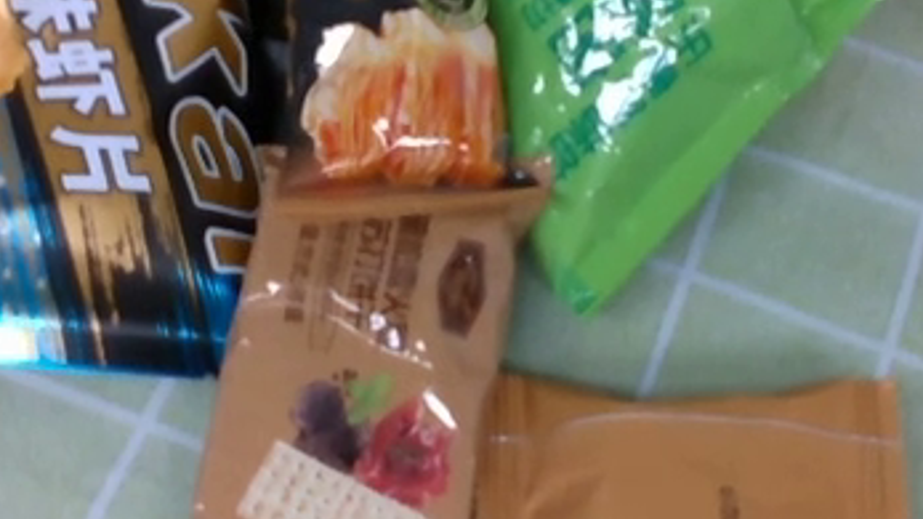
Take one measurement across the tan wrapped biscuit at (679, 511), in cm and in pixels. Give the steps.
Actual span ≈ 8.5 cm
Edge pixels: (477, 508), (908, 515)
Apparent span = sqrt((908 - 477)^2 + (515 - 508)^2) = 431 px
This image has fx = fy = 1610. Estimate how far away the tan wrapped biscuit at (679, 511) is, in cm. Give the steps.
Depth = focal length * actual span / apparent span = 1610 * 8.5 / 431 = 31.8 cm
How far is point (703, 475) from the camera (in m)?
0.310
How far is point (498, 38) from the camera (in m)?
0.338
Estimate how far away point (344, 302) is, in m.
0.316
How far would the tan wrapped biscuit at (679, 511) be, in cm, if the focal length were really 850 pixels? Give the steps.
Depth = focal length * actual span / apparent span = 850 * 8.5 / 431 = 16.8 cm
